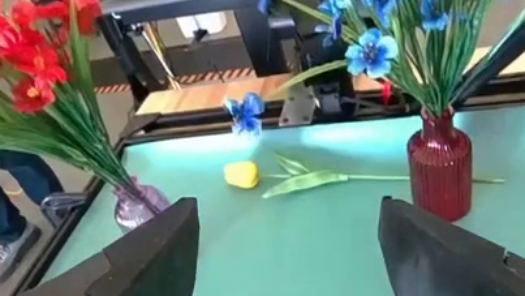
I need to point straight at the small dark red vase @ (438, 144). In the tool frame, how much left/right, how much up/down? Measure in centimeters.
Go 16.2cm right and 8.0cm down.

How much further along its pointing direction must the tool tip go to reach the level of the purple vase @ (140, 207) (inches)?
11.9in more.

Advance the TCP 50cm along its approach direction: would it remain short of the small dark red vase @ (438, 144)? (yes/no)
No

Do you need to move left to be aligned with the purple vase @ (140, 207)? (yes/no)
Yes

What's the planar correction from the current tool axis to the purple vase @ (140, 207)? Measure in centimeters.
It's 13.1cm left and 16.4cm down.

